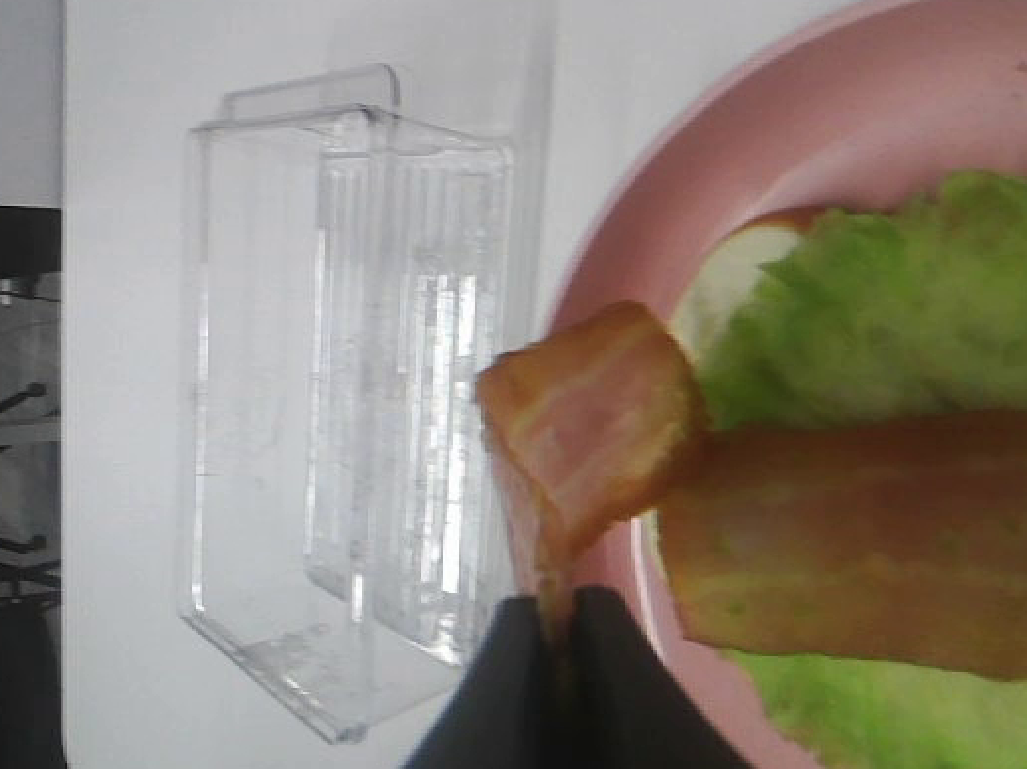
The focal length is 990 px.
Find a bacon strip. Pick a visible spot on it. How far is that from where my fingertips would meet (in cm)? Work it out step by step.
Where the fingertips would meet: pixel (541, 666), depth ≈ 12.0 cm
Bacon strip: pixel (996, 544), depth ≈ 16.0 cm
Ahead = object depth − fingertip depth = 16.0 − 12.0 = 4.0 cm
Right of the fingertips ≈ 7.3 cm
Down from the fingertips ≈ -0.9 cm
Straight-line distance = √(ahead² + right² + down²) = √(4.0² + 7.3² + (-0.9)²) = 8.4 cm
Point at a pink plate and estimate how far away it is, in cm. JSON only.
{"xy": [1026, 74], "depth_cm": 18.0}
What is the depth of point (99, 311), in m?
0.60
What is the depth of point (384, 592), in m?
0.36
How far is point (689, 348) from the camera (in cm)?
22.2
